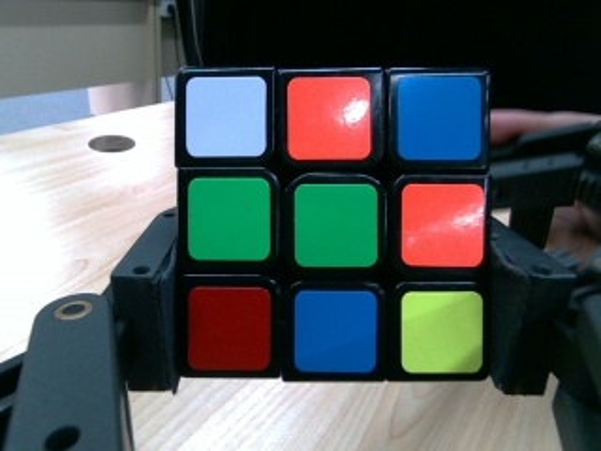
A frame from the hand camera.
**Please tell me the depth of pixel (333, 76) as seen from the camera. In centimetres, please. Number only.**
7.3

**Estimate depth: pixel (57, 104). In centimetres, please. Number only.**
156.0

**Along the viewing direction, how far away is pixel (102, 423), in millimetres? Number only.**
45

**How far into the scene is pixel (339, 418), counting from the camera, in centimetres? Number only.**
21.0

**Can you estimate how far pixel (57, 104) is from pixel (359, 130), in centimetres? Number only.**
183.9

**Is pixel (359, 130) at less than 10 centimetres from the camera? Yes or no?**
yes

